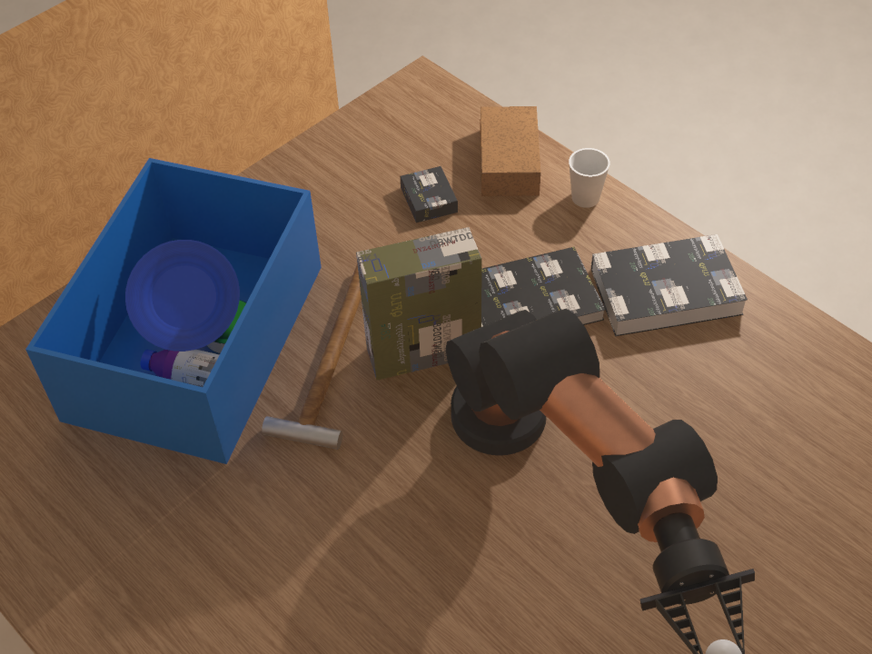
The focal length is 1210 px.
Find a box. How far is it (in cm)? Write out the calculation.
Location: (510, 151)
Edges: (480, 151), (539, 151)
Span in pixels = 539 − 480 = 59 px
Actual span ≈ 9.5 cm
Depth = focal length × actual span ÷ span in pixels = 1210 × 9.5 ÷ 59 = 194.8 cm
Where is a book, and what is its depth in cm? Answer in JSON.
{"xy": [540, 288], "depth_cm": 183.7}
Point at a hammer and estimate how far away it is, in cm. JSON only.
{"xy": [321, 382], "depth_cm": 173.6}
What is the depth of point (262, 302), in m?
1.683
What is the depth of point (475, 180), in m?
2.022
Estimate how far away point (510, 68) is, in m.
3.148
